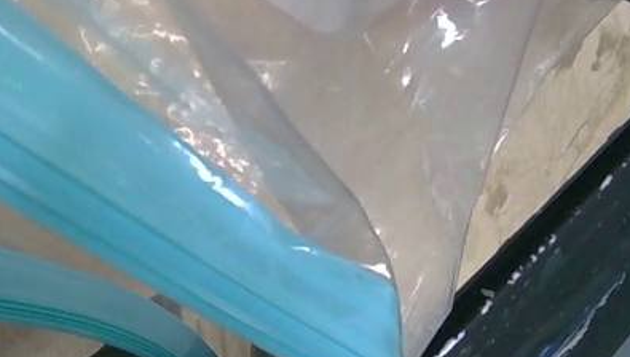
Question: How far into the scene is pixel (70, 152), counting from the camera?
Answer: Approx. 14.6 cm

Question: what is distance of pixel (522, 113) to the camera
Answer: Approx. 26.0 cm

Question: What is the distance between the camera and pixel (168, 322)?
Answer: Approx. 13.0 cm

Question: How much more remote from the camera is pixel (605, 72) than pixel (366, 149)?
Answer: Approx. 8.4 cm

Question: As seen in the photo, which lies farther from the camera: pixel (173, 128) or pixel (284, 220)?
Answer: Pixel (284, 220)

